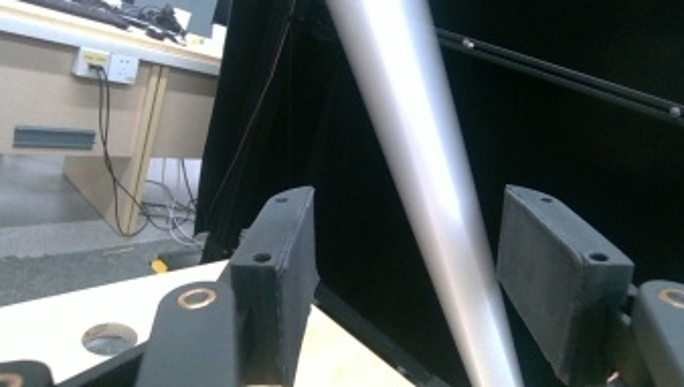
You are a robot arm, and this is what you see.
Prompt: Tell which is farther away: the strip @ (419, 187) or pixel (49, 351). Answer in a sentence.
Response: Comparing the strip @ (419, 187) with pixel (49, 351), the object at greater depth is pixel (49, 351).

Prompt: What is the distance between the camera and pixel (191, 203) (meters)? Answer in a sentence.
Response: As far as I can tell, pixel (191, 203) is 2.06 m from the camera.

Prompt: Depth check: which is nearer the camera, pixel (294, 82) or pixel (446, 242)? Answer in a sentence.
Response: Measured from the camera, the closer of pixel (294, 82) and pixel (446, 242) is pixel (446, 242).

